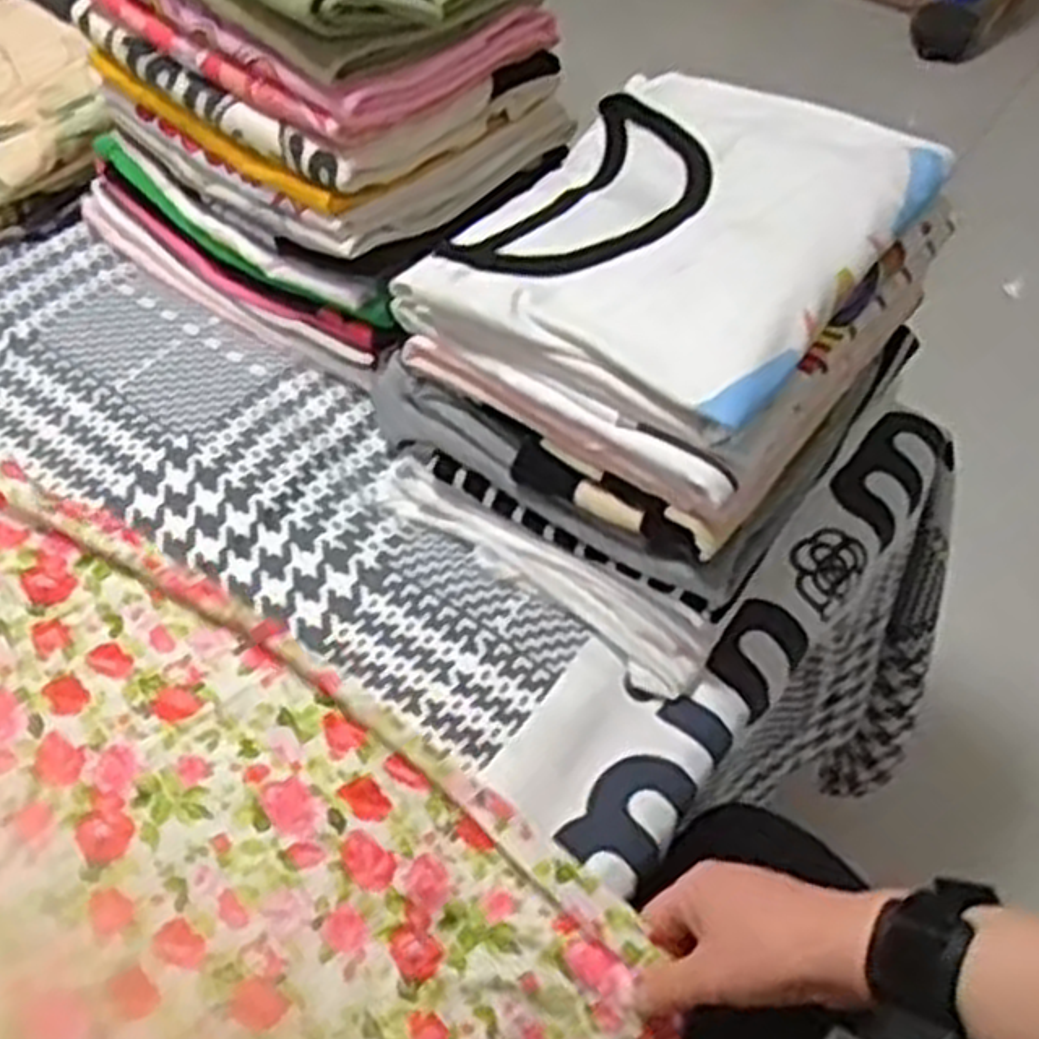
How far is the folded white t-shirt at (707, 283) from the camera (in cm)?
68.9
